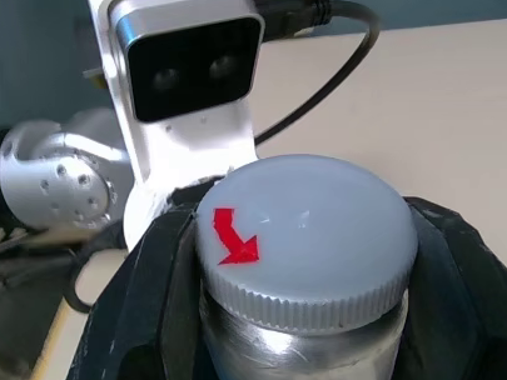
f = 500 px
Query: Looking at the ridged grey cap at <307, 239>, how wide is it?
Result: roughly 48 mm
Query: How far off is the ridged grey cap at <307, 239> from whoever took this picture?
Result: roughly 108 mm
